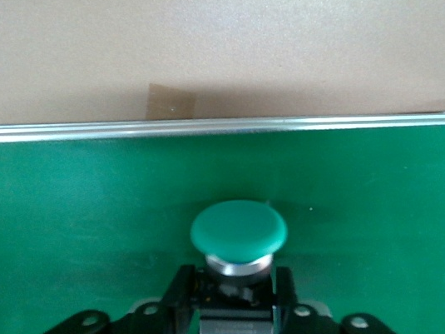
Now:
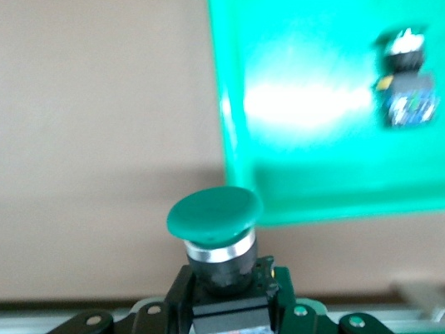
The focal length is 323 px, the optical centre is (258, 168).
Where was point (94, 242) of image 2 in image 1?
[11, 22]
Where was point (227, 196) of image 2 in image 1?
moved
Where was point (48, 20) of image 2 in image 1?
out of view
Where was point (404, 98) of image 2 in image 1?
out of view
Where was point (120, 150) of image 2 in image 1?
out of view
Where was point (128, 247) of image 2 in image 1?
[71, 30]
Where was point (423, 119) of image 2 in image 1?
out of view
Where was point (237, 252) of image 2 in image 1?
moved
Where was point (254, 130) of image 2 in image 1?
out of view
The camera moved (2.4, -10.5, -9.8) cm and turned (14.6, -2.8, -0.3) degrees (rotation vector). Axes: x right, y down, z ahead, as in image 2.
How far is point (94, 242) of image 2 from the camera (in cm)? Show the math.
Match in image 1: (11, 22)
Lens distortion: small
With the camera's turn undone = (11, 22) rotated by (-14.6, 2.8, 0.3) degrees = (53, 115)
Parallax in y = 115 − 242 = -127 px
Pixels from centre = 115 − 168 = -53 px
Depth = (focal length × move down − pixels from centre × move ahead) ÷ parallax = (323 × (-10.5) − (-53) × (-9.8)) ÷ (-127) = (-3391.5 − 519.4) ÷ (-127) = -3910.9 ÷ (-127) = 30.8 cm
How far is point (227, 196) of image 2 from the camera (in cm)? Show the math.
Match in image 1: it moved, so can't triangulate
Depth ≈ 13.8 cm
